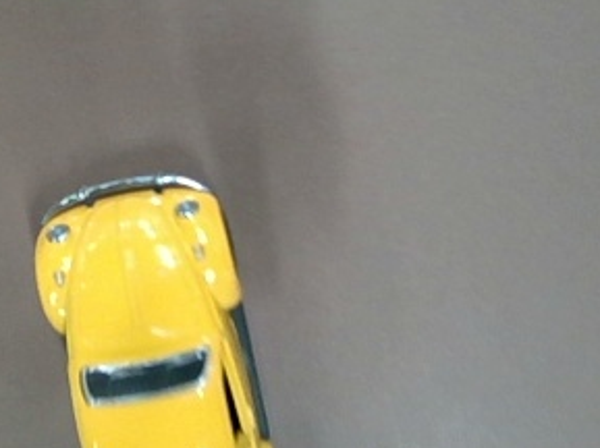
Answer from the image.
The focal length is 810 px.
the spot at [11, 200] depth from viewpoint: 192 mm
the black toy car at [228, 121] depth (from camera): not in view
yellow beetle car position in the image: [158, 397]
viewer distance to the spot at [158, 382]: 173 mm
